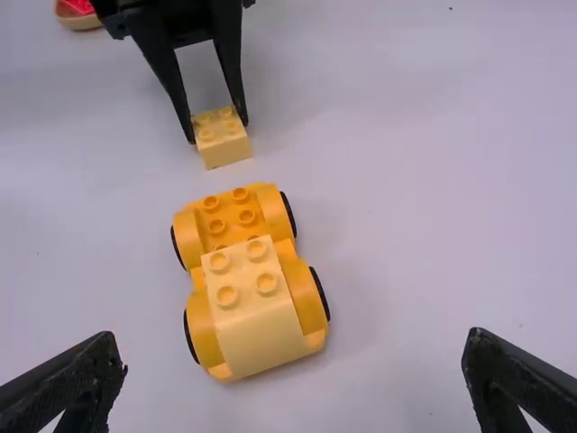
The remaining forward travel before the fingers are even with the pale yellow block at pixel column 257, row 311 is 4 cm.
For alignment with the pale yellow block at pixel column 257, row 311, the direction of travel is left.
